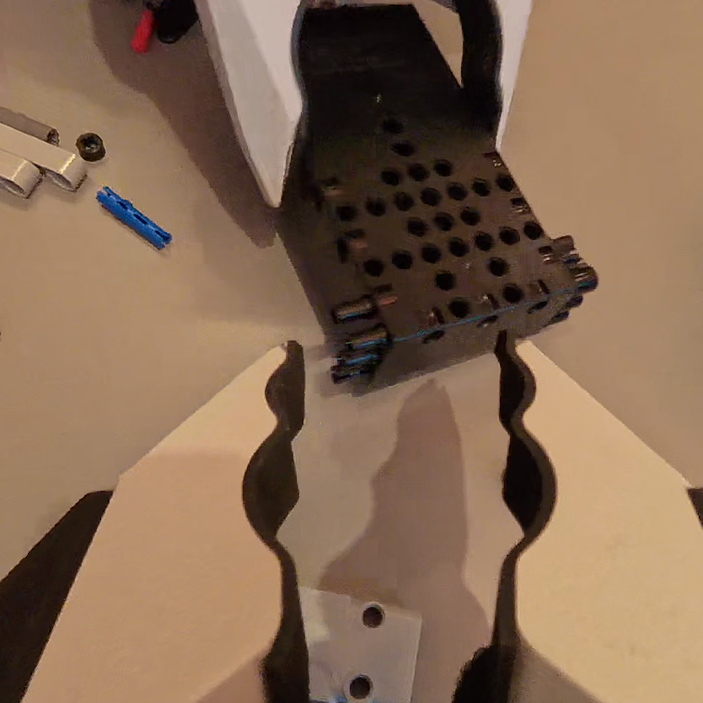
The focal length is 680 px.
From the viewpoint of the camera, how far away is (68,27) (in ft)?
0.787

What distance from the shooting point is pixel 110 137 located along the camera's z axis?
0.729 ft

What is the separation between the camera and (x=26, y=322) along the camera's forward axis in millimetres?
193

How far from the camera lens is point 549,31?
26.0cm

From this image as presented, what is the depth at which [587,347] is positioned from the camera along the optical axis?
203mm

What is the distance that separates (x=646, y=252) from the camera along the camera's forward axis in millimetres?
220

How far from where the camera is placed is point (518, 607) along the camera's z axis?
0.072 m
